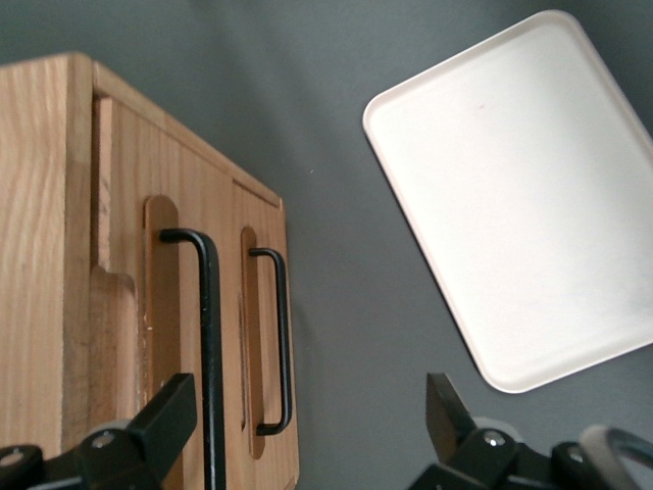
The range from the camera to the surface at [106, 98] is 0.197 m.
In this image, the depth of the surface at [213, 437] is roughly 0.213 m.
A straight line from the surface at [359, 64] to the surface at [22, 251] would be 0.443 m long.
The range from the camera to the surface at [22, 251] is 0.174 m.
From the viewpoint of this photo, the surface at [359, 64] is 0.506 m away.
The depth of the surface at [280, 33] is 0.533 m.
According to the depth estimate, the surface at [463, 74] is 0.477 m from the camera.
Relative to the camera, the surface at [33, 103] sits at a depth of 0.181 m.
